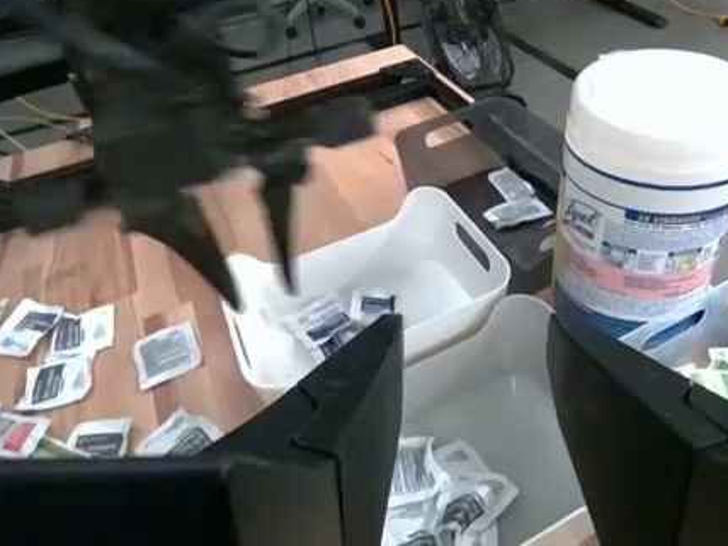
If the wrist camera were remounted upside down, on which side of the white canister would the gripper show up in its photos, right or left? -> Right.
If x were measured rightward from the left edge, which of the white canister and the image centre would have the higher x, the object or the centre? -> The object.
